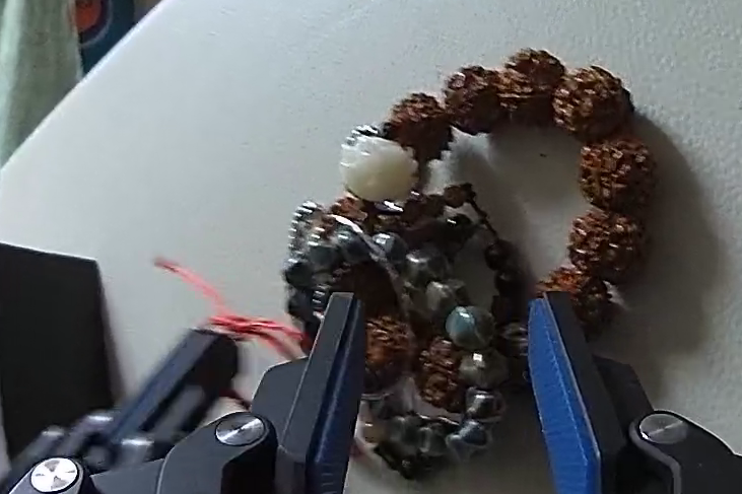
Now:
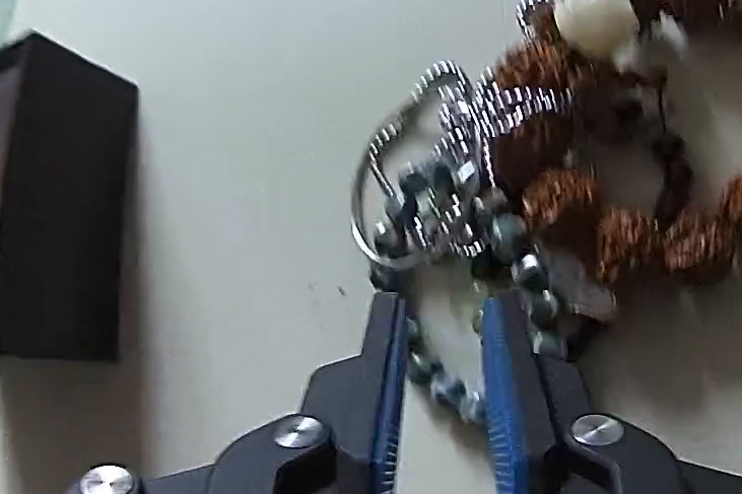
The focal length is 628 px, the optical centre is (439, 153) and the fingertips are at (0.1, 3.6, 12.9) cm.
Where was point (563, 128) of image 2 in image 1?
[377, 274]
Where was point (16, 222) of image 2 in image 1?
[19, 398]
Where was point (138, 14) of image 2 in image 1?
[86, 193]
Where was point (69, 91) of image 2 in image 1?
[34, 285]
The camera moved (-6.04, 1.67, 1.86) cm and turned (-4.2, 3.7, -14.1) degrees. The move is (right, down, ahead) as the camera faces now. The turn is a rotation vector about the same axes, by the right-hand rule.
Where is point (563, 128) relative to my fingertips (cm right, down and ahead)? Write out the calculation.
Same point in image 1: (377, 274)
Lens distortion: small
Corrected for the turn = (377, 274) rotated by (4.2, -3.7, 14.1) degrees = (315, 205)
Parallax in x = 315 - 563 = -248 px
Pixels from centre = 315 - 439 = -124 px
Depth = (focal length · move right - pixels from centre · move ahead) / parallax = (628 · (-6.04) - (-124) · 1.86) / (-248) = (-3793.12 - (-230.64)) / (-248) = -3562.48 / (-248) = 14.4 cm
Right of the camera = (x - centre x) · depth / focal length = (563 - 439) · 14.4 / 628 = 2.8 cm
Down from the camera = (y - centre y) · depth / focal length = (128 - 153) · 14.4 / 628 = -0.6 cm
Offset = (right, down, depth) - fingertips = (2.8, -0.6, 14.4) - (0.1, 3.6, 12.9) = (2.7, -4.2, 1.5) cm
Is that point where the fingertips would close? no
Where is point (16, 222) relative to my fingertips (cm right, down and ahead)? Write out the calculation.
Same point in image 1: (19, 398)
Lens distortion: too large to triangulate
Estimated depth ≈ 17.4 cm
Right of the camera ≈ -14.1 cm
Down from the camera ≈ 2.3 cm
Offset = (right, down, depth) - fingertips = (-14.1, 2.3, 17.4) - (0.1, 3.6, 12.9) = (-14.2, -1.3, 4.5) cm
Is that point where the fingertips would close? no
